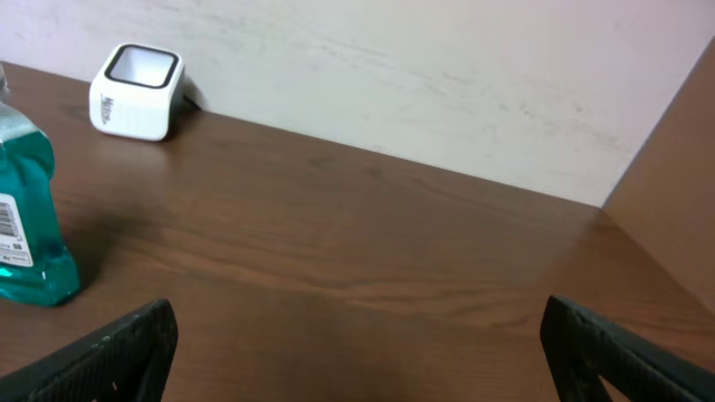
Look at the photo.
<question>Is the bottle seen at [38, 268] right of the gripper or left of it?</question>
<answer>Left</answer>
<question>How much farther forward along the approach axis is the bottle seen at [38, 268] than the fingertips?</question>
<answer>11.2 cm</answer>
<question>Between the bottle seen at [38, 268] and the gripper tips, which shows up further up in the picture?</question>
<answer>The bottle seen at [38, 268]</answer>
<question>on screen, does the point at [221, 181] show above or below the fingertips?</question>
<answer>Above</answer>
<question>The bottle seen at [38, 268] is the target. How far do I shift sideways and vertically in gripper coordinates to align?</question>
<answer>19.7 cm to the left, 6.1 cm down</answer>
